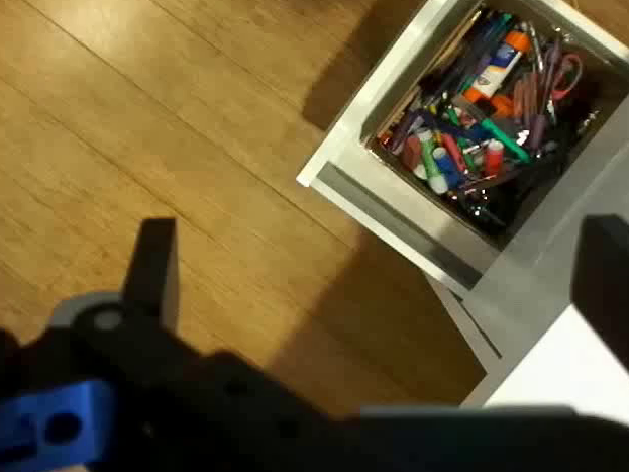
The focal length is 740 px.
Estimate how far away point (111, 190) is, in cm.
128.3
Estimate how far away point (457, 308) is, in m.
0.791
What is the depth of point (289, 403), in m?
0.090
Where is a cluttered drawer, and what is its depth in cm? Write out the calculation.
Location: (489, 118)
Edge pixels: (396, 249), (575, 10)
Apparent span = sqrt((575 - 396)^2 + (249 - 10)^2) = 299 px
True span: about 31.6 cm
Distance = focal length * true span / apparent span = 740 * 31.6 / 299 = 78.2 cm
